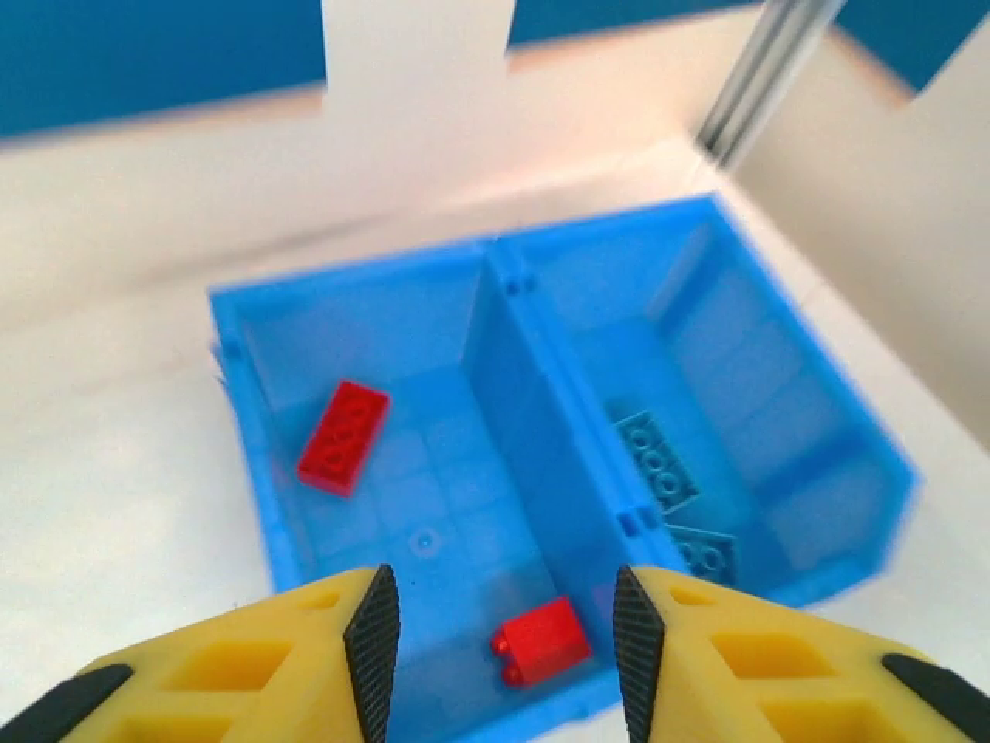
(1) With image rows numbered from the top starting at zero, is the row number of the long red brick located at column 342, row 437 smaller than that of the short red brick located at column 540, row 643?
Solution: yes
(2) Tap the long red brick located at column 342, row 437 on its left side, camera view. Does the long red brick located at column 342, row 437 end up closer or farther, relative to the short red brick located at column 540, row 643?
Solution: closer
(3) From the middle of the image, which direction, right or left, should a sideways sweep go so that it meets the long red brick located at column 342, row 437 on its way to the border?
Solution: left
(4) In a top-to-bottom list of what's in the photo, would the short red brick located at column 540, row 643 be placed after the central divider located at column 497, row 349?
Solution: yes
